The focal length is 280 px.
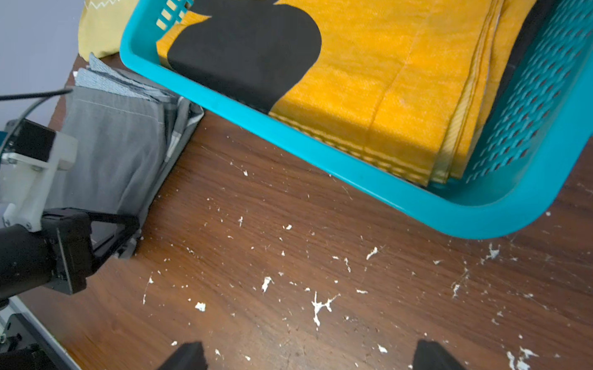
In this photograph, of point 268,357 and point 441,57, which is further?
point 268,357

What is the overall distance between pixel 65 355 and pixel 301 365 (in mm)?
334

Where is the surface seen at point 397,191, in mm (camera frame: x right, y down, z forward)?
(51, 4, 144)

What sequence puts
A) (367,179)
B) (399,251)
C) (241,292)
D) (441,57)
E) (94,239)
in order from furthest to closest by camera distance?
(94,239) → (241,292) → (399,251) → (441,57) → (367,179)

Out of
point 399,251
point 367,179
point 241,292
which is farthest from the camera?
point 241,292

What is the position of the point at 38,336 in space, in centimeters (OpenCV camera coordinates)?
(-35.7, 19.5, 36.8)

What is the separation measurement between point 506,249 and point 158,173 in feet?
1.192

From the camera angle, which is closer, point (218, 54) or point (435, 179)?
point (435, 179)

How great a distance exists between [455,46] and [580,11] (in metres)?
0.060

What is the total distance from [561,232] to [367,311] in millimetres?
146

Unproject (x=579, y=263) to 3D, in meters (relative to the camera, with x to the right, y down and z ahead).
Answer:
(0.190, 0.050, 0.191)

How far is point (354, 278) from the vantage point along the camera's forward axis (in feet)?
0.794

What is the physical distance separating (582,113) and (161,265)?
0.369m

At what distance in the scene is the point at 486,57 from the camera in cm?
18.6

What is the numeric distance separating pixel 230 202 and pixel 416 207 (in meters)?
0.218

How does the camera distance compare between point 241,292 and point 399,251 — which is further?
point 241,292

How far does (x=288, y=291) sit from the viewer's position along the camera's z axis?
26.1 centimetres

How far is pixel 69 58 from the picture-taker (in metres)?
0.524

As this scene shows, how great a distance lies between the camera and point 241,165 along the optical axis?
319 mm

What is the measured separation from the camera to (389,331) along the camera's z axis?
0.726 feet

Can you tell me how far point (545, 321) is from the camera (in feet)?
0.619

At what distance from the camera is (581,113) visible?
125 millimetres

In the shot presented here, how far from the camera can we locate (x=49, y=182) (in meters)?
0.267
